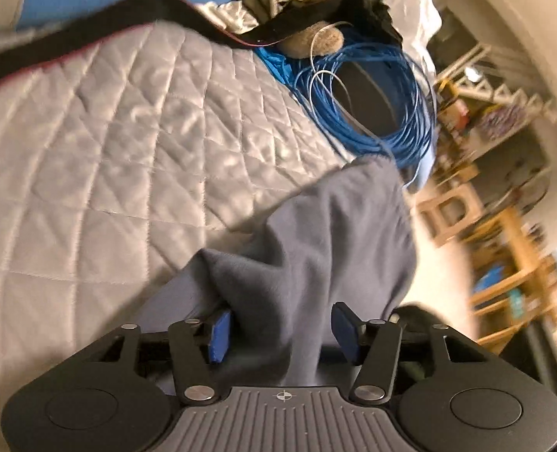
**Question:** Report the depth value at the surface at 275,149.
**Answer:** approx. 31.2 cm

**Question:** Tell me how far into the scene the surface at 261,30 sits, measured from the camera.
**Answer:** approx. 41.0 cm

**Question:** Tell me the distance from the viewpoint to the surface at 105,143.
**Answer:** approx. 18.1 cm

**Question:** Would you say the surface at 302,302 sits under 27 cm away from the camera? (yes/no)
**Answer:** yes

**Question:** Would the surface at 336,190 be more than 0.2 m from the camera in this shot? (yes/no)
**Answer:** yes

